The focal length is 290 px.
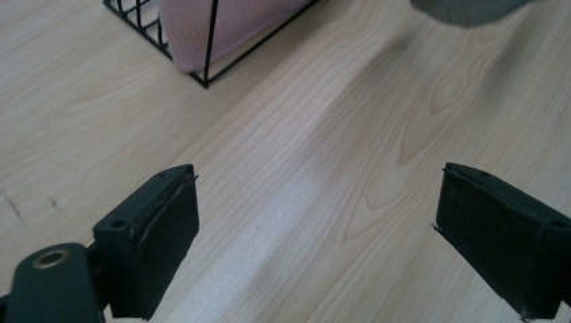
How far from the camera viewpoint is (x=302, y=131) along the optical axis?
0.747 ft

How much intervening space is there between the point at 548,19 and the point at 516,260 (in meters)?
0.33

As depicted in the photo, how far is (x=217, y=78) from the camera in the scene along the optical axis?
0.25m

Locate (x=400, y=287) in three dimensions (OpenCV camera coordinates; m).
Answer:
(0.071, 0.078, 0.180)

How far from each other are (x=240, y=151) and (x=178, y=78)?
9.2 centimetres

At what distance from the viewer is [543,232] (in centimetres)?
6.1

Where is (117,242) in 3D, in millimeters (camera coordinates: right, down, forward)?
(-36, 17, 62)

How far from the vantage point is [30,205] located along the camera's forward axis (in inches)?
8.07

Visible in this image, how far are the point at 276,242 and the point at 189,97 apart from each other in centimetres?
14.0

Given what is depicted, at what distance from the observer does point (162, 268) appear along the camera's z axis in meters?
0.07

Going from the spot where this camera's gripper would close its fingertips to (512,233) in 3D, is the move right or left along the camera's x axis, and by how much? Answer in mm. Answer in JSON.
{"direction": "right", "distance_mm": 44}

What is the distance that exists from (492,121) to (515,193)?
193mm

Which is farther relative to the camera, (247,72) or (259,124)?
(247,72)

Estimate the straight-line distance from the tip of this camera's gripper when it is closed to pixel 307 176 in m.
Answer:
0.10

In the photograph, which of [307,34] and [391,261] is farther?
[307,34]

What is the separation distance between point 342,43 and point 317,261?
0.19 m

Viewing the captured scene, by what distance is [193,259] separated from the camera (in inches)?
7.42

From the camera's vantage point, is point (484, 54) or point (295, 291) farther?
point (484, 54)

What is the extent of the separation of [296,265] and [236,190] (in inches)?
2.60

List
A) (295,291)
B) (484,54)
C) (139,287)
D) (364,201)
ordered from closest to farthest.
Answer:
(139,287) < (295,291) < (364,201) < (484,54)

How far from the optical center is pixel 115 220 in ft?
0.21

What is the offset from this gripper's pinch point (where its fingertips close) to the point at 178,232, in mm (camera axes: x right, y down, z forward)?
(-40, 13, -30)

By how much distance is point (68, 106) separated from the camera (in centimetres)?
24.0

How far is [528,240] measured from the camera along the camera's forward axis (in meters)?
0.07

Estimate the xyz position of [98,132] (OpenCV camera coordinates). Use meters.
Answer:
(-0.148, -0.023, 0.230)

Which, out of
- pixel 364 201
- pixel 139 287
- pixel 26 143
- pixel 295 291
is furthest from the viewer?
pixel 26 143

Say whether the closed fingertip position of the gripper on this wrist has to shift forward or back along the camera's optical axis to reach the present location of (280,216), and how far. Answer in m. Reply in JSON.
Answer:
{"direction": "forward", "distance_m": 0.086}
